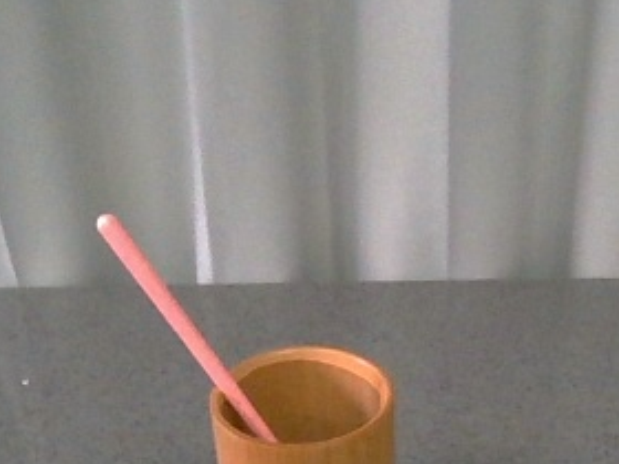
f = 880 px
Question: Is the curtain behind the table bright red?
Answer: No, it's pale grey.

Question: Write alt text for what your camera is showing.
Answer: A pink stick leaning in a wooden cup on a grey surface, with a curtain behind.

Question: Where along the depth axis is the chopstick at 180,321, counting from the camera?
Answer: Roughly 360 mm.

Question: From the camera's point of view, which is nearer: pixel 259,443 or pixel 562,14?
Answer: Pixel 259,443.

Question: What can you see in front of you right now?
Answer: A round wooden cup holding a thin pink stick sits on a dark grey speckled surface in front of a pale grey curtain.

